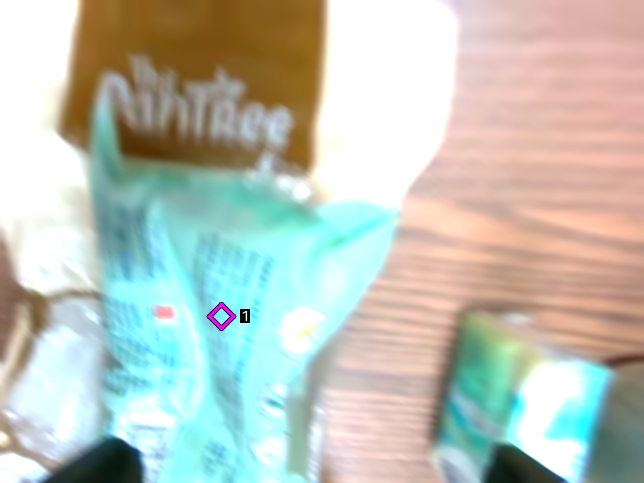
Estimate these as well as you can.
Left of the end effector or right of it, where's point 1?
Left
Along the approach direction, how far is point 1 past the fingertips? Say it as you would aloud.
Three centimetres
